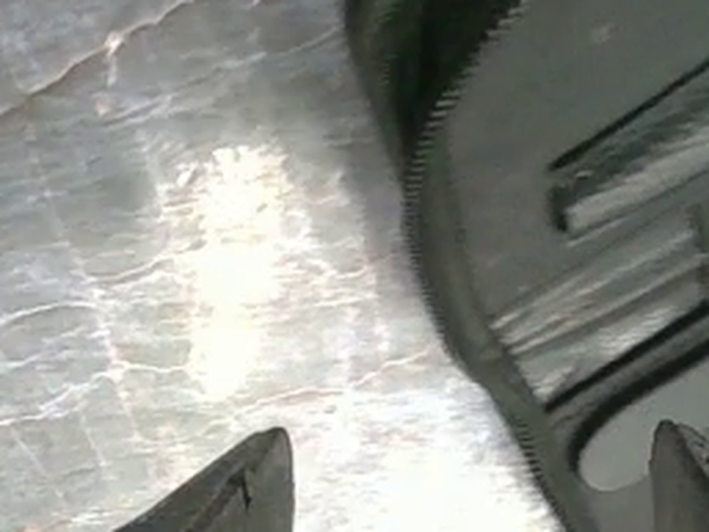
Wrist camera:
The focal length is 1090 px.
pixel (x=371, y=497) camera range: 22.1 centimeters.
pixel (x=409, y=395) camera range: 21.2 centimeters.
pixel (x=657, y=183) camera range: 18.7 centimeters.
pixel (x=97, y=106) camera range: 16.6 centimeters.
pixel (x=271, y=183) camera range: 18.1 centimeters.
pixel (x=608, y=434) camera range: 21.6 centimeters.
